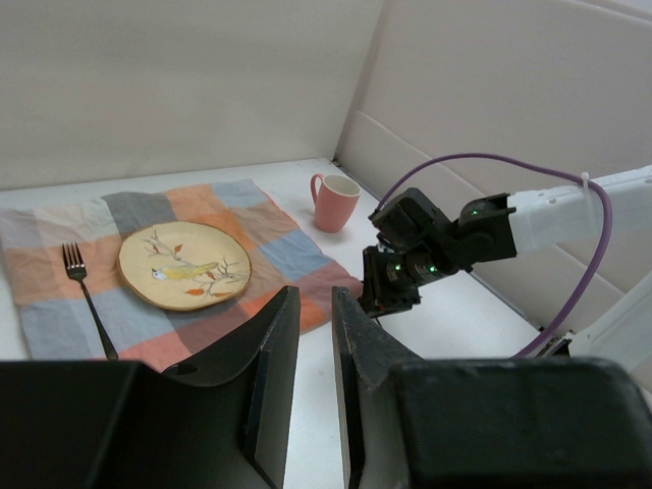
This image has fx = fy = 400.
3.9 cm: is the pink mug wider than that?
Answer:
yes
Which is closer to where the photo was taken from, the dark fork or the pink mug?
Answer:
the dark fork
